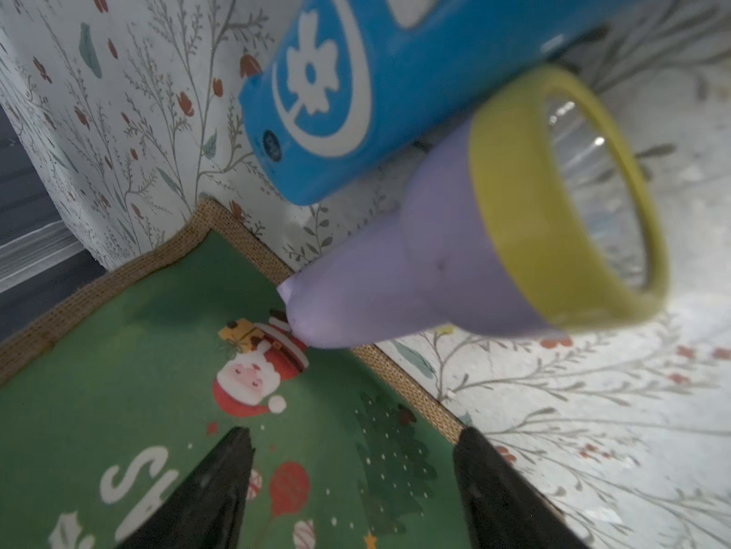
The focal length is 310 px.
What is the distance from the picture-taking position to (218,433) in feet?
0.406

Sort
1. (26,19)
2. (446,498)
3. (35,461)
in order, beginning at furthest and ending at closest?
(26,19)
(446,498)
(35,461)

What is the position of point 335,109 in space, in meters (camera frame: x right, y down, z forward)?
(-0.006, -0.031, 0.062)

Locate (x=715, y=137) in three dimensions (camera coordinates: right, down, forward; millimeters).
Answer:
(67, -24, 60)

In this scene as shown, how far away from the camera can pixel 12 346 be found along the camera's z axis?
0.115 m

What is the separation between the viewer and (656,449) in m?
0.106

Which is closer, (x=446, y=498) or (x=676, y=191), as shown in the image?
(x=676, y=191)

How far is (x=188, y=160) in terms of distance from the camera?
16.8cm

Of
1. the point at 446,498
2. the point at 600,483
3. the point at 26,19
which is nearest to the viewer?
the point at 600,483

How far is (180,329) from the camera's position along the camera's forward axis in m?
0.144

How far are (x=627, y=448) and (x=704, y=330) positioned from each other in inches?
2.19

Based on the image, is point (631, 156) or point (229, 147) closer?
point (631, 156)

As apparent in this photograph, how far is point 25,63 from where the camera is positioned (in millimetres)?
225

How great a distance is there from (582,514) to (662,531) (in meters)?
0.028

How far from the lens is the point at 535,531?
0.204 ft

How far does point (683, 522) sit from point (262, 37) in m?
0.218

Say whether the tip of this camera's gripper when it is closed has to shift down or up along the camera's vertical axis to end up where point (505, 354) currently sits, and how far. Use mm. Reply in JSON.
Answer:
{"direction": "up", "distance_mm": 21}

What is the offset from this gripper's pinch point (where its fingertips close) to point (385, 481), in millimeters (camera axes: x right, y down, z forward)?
(11, 38, 45)

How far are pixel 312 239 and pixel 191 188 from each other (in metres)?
0.095

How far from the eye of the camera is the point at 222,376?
136mm

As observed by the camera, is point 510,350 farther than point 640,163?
Yes

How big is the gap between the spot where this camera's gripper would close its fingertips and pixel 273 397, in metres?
0.059

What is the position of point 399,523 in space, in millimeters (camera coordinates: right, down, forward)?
(14, 99, 134)

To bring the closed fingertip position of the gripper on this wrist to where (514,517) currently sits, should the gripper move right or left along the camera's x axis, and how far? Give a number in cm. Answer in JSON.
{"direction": "right", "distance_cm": 3.4}

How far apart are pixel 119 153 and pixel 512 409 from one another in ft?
0.947

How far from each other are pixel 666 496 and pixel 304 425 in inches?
5.43

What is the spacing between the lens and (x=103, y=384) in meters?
0.123
